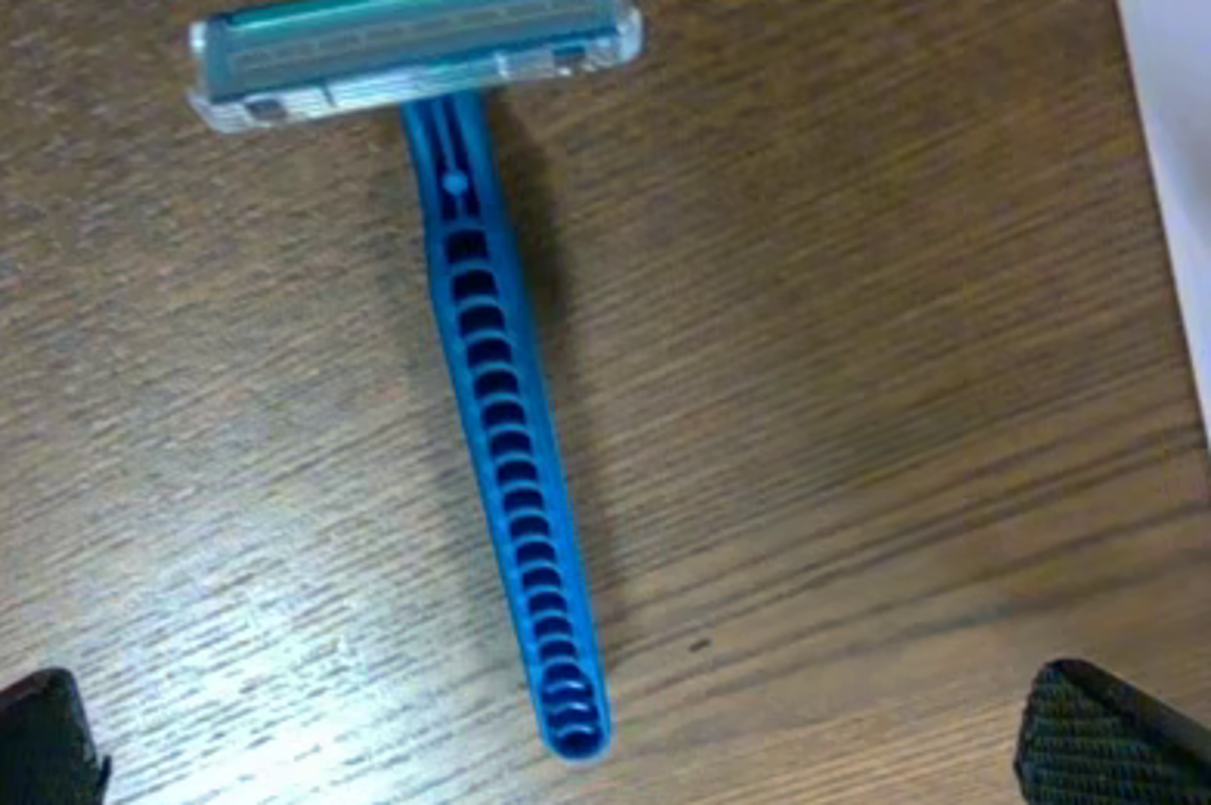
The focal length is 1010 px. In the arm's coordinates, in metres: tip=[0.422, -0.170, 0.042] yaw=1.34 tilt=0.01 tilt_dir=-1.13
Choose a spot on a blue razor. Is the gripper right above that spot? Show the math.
Blue razor: at (413, 41)
Spot straight below the gripper: (564, 489)
Error right in the image ≈ -0.016 m
Error up in the image ≈ 0.058 m
Image right, in the arm's axes = (cos(yaw), sin(yaw)) = (cos(1.34), sin(1.34)) = (0.229, 0.973)
Image up, in the arm's axes = (-sin(yaw), cos(yaw)) = (-0.973, 0.229)
Move = error right · image right + error up · image up = -0.016 · (0.229, 0.973) + 0.058 · (-0.973, 0.229) = (-0.060, -0.002) m
New position = tip + move = (0.422, -0.170) + (-0.060, -0.002) = (0.362, -0.172) m
Length of the move = √((-0.060)² + (-0.002)²) = 0.060 m
Lined up (within 0.02 m)? 0.060 ≥ 0.02, so no
